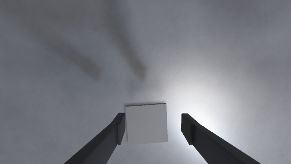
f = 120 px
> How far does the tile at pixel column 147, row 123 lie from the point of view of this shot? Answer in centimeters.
The depth is 20.2 centimeters.
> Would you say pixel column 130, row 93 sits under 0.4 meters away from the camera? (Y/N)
Y
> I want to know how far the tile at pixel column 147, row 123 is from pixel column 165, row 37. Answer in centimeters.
About 14.3 centimeters.
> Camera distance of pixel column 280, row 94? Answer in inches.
Pixel column 280, row 94 sits about 8.2 inches away.
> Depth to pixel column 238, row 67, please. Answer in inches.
Roughly 7.9 inches.
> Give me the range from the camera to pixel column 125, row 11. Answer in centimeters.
Roughly 18.3 centimeters.
